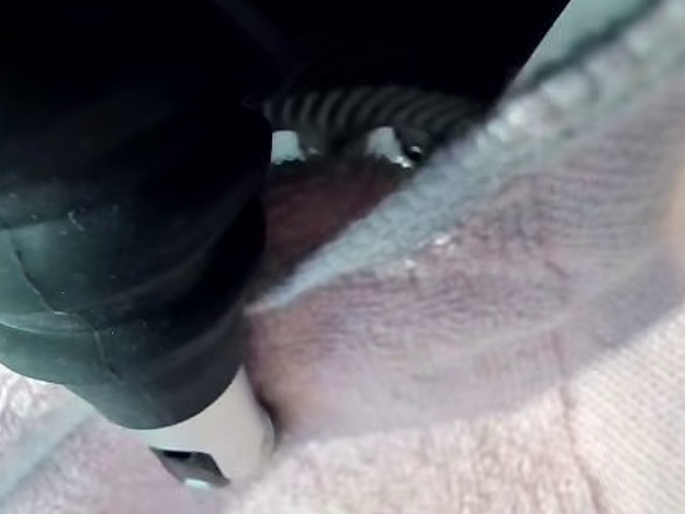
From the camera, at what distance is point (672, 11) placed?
0.085 metres

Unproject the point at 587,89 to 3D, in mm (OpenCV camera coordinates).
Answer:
(50, -34, 106)

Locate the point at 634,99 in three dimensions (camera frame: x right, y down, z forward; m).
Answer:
(0.061, -0.033, 0.109)

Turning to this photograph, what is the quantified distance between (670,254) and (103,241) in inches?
4.94

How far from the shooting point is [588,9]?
88 mm

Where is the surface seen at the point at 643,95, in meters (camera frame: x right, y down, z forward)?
(0.062, -0.033, 0.107)

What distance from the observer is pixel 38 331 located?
0.058 meters

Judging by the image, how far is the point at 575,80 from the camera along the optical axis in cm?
10.4

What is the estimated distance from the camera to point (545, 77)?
4.10 inches

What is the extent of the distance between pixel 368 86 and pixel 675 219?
0.281 feet

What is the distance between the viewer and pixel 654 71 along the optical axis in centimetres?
9.7

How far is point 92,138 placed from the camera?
4.8cm

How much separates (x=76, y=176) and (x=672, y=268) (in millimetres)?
128

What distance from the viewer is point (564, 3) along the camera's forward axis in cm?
7.8

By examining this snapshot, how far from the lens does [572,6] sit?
3.46 inches
